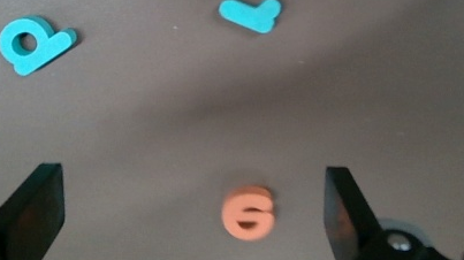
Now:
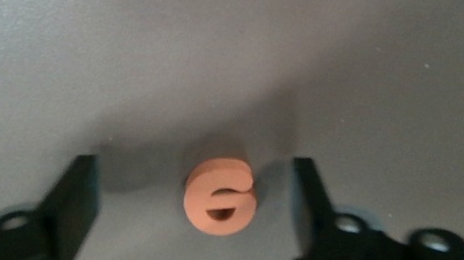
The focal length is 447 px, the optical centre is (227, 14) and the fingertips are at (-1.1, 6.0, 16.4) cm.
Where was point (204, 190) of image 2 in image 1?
[236, 208]
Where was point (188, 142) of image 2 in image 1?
[227, 172]
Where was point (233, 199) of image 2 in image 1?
[257, 215]
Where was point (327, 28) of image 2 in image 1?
[332, 102]
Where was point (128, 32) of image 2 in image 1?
[194, 96]
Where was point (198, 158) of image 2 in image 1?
[233, 184]
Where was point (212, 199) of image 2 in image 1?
[242, 215]
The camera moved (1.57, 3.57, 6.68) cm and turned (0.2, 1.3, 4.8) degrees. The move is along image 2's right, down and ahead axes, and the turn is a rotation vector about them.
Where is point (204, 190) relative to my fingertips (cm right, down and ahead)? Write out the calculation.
In image 1: (236, 208)
Lens distortion: small
With the camera's turn undone = (236, 208) rotated by (-0.2, -1.3, -4.8) degrees = (242, 209)
Shift in x = 242 − 204 = 38 px
Pixels from centre = 242 − 227 = 15 px
Depth = (focal length × move right − pixels from centre × move ahead) / shift = (447 × 1.57 − 15 × 6.68) / 38 = (701.79 − 100.2) / 38 = 601.59 / 38 = 15.8 cm
Right of the camera = (x − centre x) × depth / focal length = (204 − 227) × 15.8 / 447 = -0.8 cm
Down from the camera = (y − centre y) × depth / focal length = (190 − 14) × 15.8 / 447 = 6.2 cm
From the fingertips = (right, down, depth) − fingertips = (-0.8, 6.2, 15.8) − (-1.1, 6.0, 16.4) = (0.3, 0.2, -0.6) cm
Is that point where the fingertips would close? yes
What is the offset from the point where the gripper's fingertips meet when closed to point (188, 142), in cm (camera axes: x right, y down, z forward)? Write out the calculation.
In image 1: (227, 172)
Lens distortion: small
With the camera's turn undone = (227, 172) rotated by (-0.2, -1.3, -4.8) degrees = (230, 174)
Shift in x = 230 − 188 = 42 px
Pixels from centre = 230 − 227 = 3 px
Depth = (focal length × move right − pixels from centre × move ahead) / shift = (447 × 1.57 − 3 × 6.68) / 42 = (701.79 − 20.04) / 42 = 681.75 / 42 = 16.2 cm
Right of the camera = (x − centre x) × depth / focal length = (188 − 227) × 16.2 / 447 = -1.4 cm
Down from the camera = (y − centre y) × depth / focal length = (142 − 14) × 16.2 / 447 = 4.6 cm
From the fingertips = (right, down, depth) − fingertips = (-1.4, 4.6, 16.2) − (-1.1, 6.0, 16.4) = (-0.3, -1.4, -0.2) cm
Is that point where the fingertips would close? maybe
